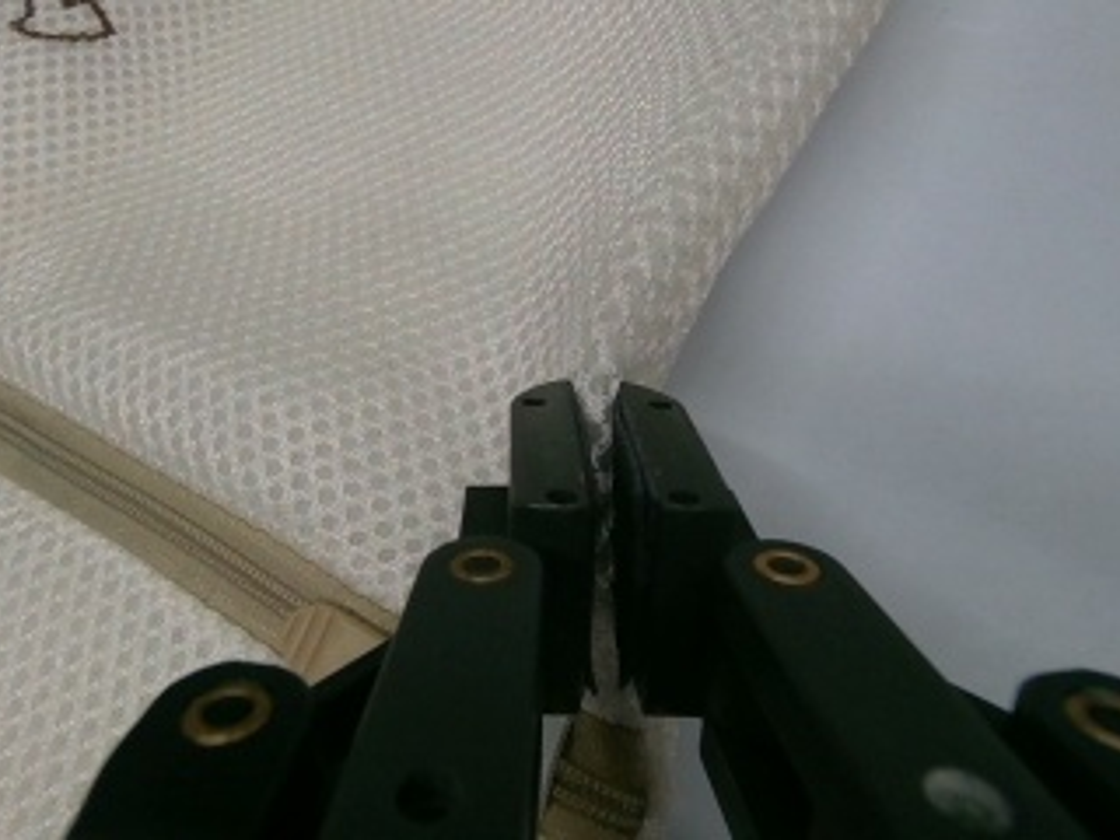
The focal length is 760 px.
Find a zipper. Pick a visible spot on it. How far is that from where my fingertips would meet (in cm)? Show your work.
Where the fingertips would meet: at (583, 478), depth ≈ 11.2 cm
Zipper: at (47, 467), depth ≈ 14.2 cm
Ahead = object depth - fingertip depth = 14.2 - 11.2 = 3.0 cm
Right of the fingertips ≈ -9.8 cm
Down from the fingertips ≈ 0.0 cm
Total distance = √(ahead² + right² + down²) = √(3.0² + (-9.8)² + 0.0²) = 10.2 cm
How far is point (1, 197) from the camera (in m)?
0.178
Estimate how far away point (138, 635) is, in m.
0.117
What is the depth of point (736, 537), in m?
0.075
